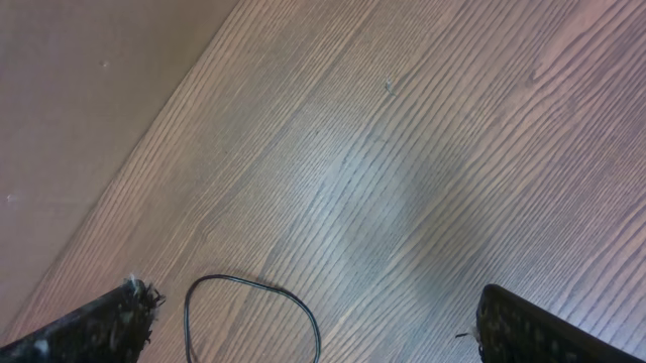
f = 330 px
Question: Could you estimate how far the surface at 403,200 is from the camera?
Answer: 39.5 cm

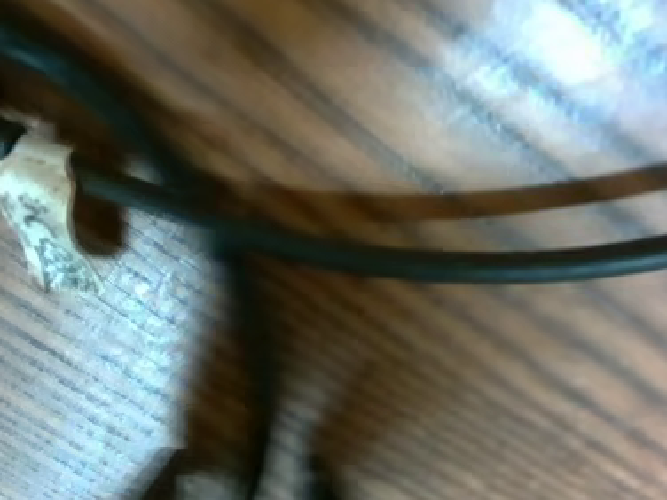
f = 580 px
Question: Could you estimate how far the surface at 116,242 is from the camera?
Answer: 7.5 cm

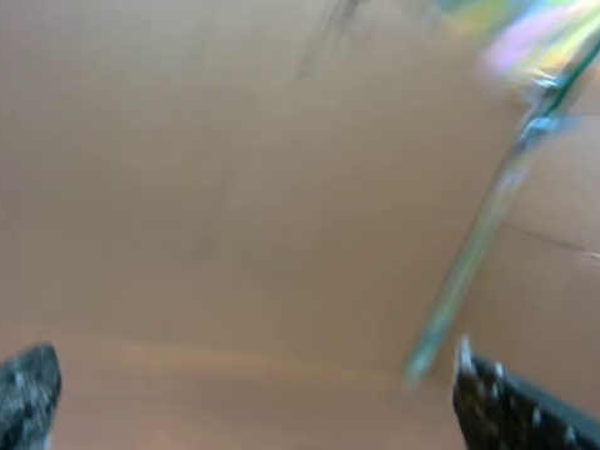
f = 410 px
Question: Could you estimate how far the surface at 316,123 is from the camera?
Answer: 74.1 cm

